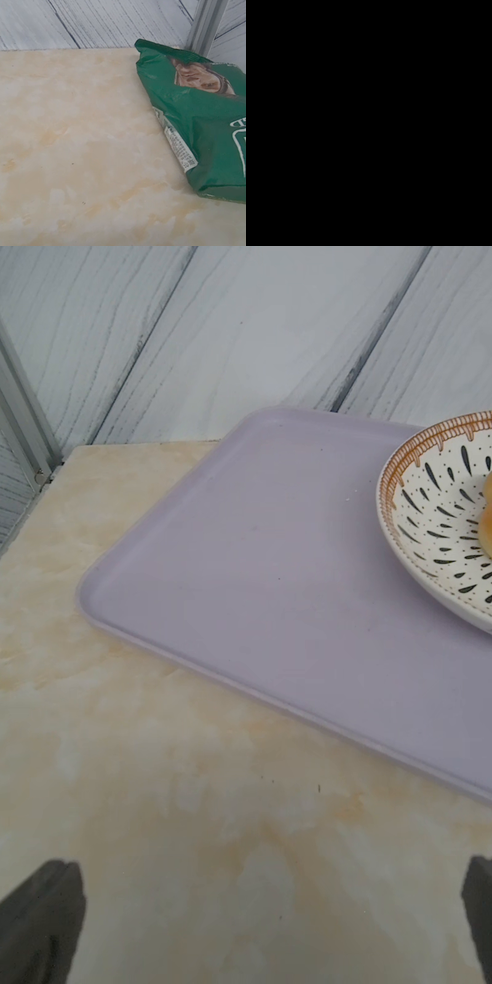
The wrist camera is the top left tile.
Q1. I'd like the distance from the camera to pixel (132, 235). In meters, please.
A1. 0.186 m

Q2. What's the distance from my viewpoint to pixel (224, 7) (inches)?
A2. 16.0 in

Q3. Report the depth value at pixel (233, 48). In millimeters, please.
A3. 401 mm

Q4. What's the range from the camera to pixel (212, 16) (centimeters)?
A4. 42.0 cm

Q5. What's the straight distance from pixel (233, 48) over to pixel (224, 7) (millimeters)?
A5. 58 mm

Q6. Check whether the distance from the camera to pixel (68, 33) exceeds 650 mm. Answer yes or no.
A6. no

